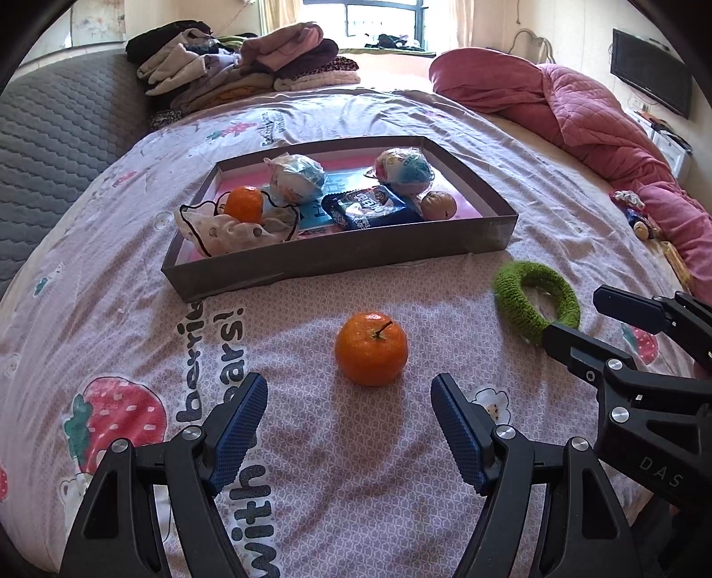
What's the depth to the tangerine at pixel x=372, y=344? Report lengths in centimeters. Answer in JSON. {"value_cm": 13.4}
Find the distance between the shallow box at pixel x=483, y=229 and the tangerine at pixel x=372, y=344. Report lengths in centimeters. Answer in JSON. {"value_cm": 14.7}
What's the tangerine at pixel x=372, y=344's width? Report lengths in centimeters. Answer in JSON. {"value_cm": 3.7}
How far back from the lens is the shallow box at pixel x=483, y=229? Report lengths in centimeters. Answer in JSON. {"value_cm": 20.4}
